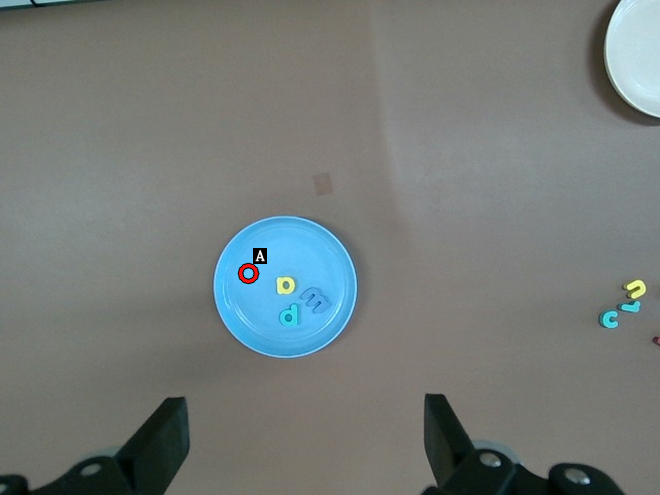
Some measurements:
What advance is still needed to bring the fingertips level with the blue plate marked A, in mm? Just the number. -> 405
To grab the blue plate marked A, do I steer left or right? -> left
